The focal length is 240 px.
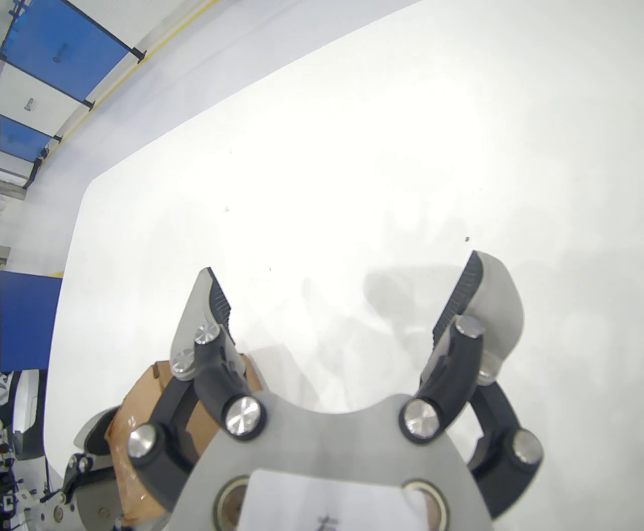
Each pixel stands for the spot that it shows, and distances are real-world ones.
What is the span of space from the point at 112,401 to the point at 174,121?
7.437 feet

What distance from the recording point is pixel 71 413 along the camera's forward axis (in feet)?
1.22

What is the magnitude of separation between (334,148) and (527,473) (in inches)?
9.72

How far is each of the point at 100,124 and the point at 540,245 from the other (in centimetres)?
440.7

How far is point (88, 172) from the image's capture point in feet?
8.78

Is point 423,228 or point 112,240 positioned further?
point 112,240

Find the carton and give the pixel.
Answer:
[146,401]

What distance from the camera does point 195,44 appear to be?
81.07 inches

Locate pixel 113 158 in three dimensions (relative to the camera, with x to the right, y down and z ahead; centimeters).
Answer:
(-220.6, -103.4, 235.8)

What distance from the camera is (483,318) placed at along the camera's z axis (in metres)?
0.08

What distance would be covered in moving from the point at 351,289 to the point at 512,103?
0.609 ft

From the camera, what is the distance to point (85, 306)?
1.368ft

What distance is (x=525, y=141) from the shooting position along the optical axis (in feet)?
0.54

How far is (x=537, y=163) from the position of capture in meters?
0.16

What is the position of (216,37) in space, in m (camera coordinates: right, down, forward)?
(-0.933, -1.846, 1.901)

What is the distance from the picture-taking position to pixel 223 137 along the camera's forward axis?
1.070 feet

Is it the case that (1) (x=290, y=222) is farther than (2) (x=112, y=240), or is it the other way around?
(2) (x=112, y=240)
